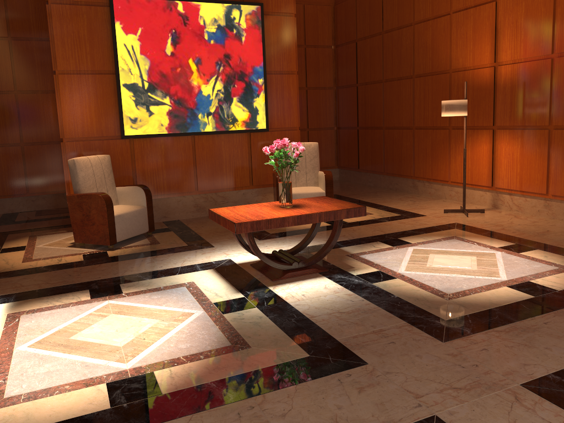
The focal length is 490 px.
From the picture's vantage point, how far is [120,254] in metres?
4.94

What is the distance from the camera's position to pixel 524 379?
7.70 feet

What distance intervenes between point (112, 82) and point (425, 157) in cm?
467

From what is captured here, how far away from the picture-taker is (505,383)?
7.63 ft

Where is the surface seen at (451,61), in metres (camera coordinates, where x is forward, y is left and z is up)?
(6.90, -2.40, 1.84)

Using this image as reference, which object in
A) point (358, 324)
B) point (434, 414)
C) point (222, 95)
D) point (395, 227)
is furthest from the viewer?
point (222, 95)

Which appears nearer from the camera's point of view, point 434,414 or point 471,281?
point 434,414

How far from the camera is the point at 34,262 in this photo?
476 cm

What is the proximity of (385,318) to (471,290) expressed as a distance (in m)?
0.84

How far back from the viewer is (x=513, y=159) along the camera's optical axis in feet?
20.1

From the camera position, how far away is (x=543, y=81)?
5634 millimetres

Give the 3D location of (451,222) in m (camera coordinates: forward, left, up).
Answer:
(5.79, -2.02, -0.36)

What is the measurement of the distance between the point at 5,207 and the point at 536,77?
776cm

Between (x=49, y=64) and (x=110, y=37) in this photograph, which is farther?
(x=49, y=64)

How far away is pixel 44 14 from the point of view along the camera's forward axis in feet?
24.8

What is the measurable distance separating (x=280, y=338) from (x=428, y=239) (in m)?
2.64

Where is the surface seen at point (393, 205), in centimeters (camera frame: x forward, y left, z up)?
(705, -161, -19)

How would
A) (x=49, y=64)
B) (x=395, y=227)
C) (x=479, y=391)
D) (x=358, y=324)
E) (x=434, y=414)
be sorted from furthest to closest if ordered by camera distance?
(x=49, y=64) → (x=395, y=227) → (x=358, y=324) → (x=479, y=391) → (x=434, y=414)

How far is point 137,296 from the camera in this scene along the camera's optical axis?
3708 millimetres

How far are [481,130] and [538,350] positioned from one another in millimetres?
4444

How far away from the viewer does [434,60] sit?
7.22m

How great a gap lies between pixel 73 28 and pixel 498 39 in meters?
5.21

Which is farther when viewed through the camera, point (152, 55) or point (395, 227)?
point (152, 55)
